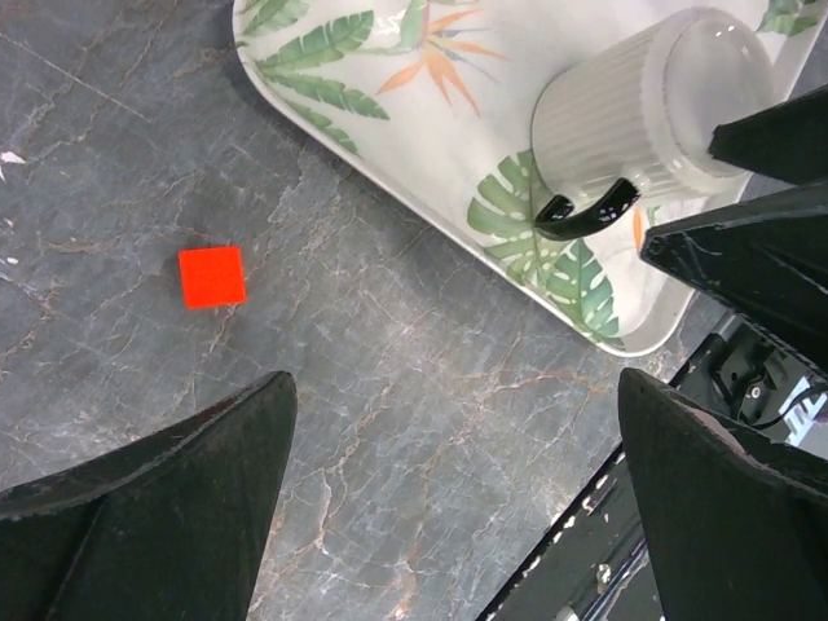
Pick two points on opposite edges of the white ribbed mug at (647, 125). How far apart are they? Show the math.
Actual span: about 7.9 cm
Edges: (621, 43), (672, 201)
Span in pixels = sqrt((672 - 621)^2 + (201 - 43)^2) = 166 px
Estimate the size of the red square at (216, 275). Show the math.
Actual span: about 2.4 cm
Edges: (182, 280), (242, 273)
Span in pixels = sqrt((242 - 182)^2 + (280 - 273)^2) = 60 px
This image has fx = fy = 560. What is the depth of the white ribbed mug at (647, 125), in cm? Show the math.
Distance from the camera = focal length * actual span / span in pixels = 560 * 7.9 / 166 = 26.7 cm
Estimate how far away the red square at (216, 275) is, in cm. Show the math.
Distance from the camera = focal length * actual span / span in pixels = 560 * 2.4 / 60 = 22.4 cm
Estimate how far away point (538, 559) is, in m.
0.35
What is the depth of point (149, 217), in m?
0.25
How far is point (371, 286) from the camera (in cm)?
29.5
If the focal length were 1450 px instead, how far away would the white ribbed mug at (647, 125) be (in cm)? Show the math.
Distance from the camera = focal length * actual span / span in pixels = 1450 * 7.9 / 166 = 69.0 cm
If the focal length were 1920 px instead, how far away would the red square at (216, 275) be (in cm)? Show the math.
Distance from the camera = focal length * actual span / span in pixels = 1920 * 2.4 / 60 = 76.8 cm
